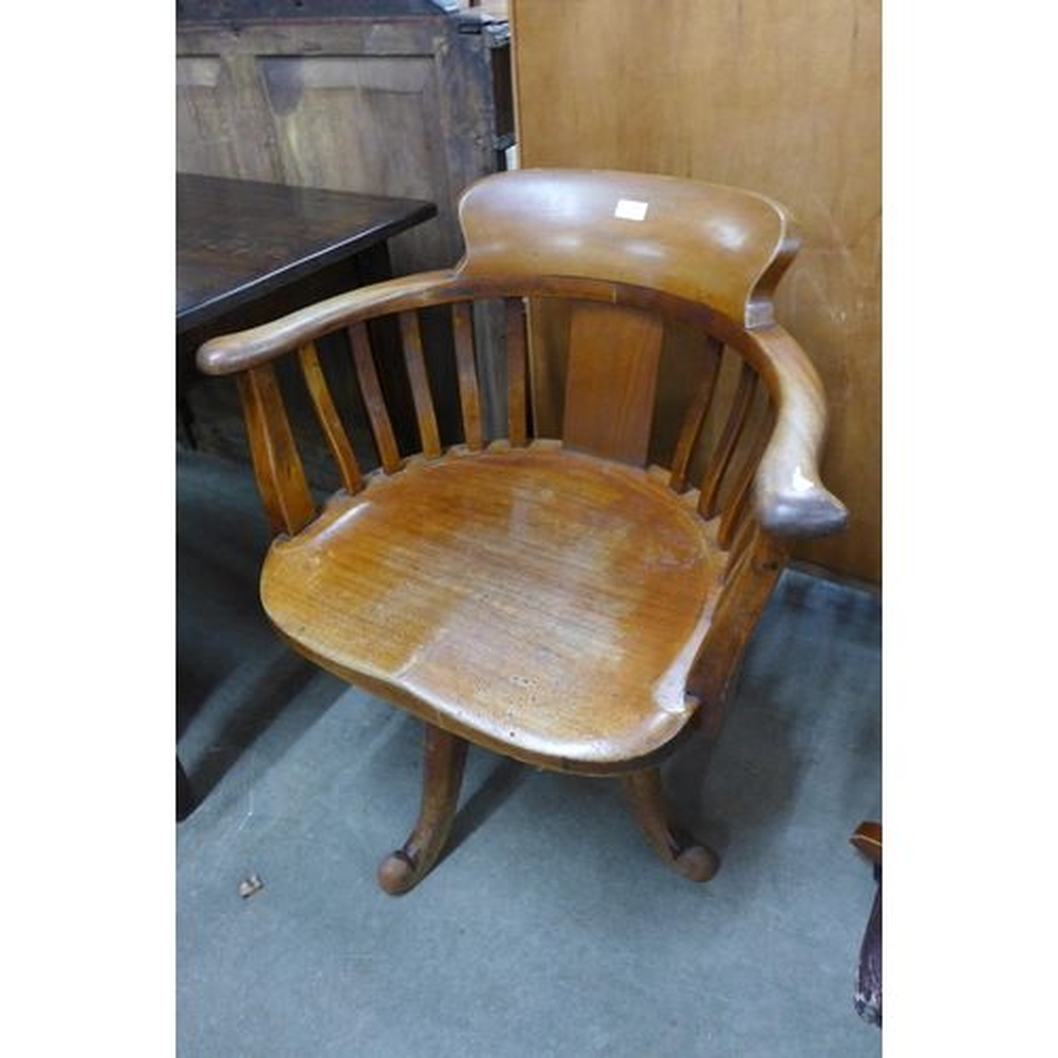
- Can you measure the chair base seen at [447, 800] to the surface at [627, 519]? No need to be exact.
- 0.4 metres
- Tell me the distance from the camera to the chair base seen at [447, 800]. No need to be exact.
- 1.3 metres
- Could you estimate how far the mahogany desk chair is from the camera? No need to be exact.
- 1.2 metres
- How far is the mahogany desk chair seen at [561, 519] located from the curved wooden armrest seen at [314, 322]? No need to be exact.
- 0.3 metres
